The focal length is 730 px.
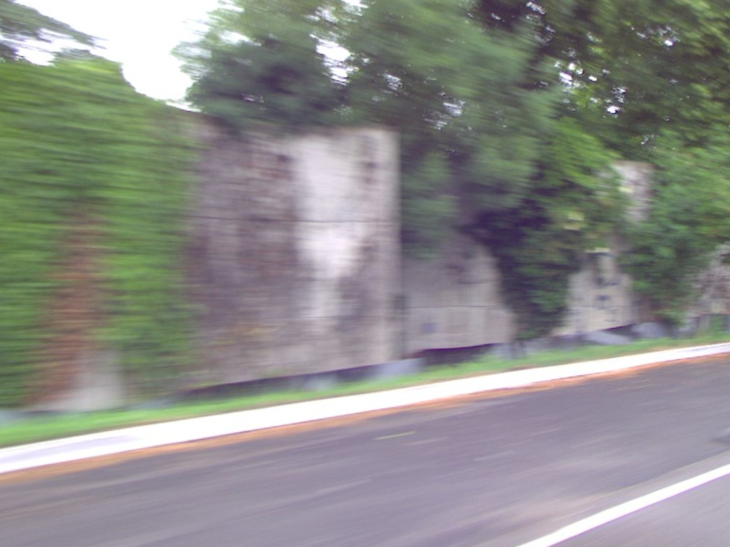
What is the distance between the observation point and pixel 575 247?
47.6ft

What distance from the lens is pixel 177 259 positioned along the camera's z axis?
1038 centimetres

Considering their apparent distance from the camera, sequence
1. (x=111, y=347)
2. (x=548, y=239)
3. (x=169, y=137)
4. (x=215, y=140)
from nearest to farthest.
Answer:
(x=111, y=347) → (x=169, y=137) → (x=215, y=140) → (x=548, y=239)

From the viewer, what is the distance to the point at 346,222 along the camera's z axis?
1199 cm

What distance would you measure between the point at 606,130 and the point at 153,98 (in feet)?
39.3

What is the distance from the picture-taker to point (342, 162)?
39.3 ft

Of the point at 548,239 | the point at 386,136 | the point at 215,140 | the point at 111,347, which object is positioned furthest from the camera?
the point at 548,239

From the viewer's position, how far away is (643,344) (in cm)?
1293

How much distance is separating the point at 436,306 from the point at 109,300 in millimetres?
8311

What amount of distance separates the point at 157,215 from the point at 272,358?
306cm

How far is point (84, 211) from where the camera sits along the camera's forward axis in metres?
8.58

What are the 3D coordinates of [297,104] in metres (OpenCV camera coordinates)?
(-1.05, -2.57, 11.57)

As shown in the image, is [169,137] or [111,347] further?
[169,137]

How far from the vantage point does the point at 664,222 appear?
584 inches

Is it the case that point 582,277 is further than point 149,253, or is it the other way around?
point 582,277

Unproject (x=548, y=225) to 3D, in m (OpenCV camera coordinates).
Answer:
(3.64, -0.91, 14.49)

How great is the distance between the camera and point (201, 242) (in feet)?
35.7

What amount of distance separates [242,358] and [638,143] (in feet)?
39.6

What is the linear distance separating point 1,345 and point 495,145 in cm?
892

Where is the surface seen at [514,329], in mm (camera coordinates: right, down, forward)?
(3181, 1136, 15618)

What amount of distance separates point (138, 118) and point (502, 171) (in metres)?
6.48

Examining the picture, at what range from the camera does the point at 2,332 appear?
27.6ft

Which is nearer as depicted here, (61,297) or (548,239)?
(61,297)
